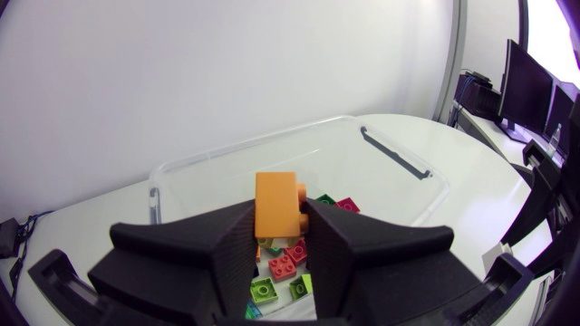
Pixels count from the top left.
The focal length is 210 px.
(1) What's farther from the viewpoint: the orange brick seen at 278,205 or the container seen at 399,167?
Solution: the container
